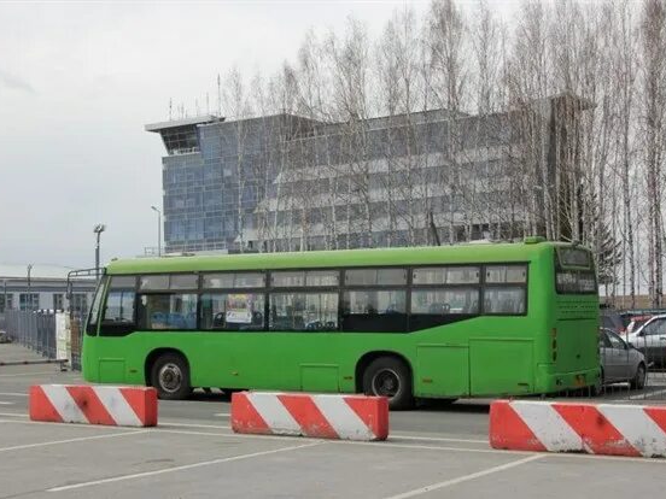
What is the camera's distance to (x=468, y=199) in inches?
1837

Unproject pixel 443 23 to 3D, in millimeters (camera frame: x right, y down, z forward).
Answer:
(5111, -10478, 46248)

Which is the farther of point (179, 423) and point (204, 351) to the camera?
point (204, 351)

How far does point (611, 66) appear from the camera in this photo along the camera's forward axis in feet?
145

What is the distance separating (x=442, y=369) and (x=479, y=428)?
2.46 m

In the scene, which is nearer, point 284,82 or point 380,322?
point 380,322

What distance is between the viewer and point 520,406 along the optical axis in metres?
12.0

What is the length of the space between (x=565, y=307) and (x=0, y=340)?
47.5 metres

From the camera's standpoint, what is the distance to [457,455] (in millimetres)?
11910

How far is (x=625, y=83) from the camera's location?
144 feet

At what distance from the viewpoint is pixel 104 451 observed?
490 inches

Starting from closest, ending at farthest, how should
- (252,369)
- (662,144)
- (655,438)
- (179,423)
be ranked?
(655,438), (179,423), (252,369), (662,144)

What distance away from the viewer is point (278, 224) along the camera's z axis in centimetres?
5535

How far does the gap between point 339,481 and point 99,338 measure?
12490mm

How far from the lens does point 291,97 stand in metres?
52.7

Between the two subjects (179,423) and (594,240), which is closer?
(179,423)

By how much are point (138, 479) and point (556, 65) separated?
3740 cm

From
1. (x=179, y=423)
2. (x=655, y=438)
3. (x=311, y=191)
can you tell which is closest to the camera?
(x=655, y=438)

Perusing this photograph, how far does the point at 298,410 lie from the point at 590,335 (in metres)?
7.07

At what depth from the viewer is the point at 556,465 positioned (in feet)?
35.5

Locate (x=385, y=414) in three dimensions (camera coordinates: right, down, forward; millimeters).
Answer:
(691, 2171, 13143)

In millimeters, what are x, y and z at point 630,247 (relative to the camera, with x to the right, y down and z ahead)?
(13826, -84, 46626)

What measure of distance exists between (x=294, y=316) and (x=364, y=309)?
1.51 metres
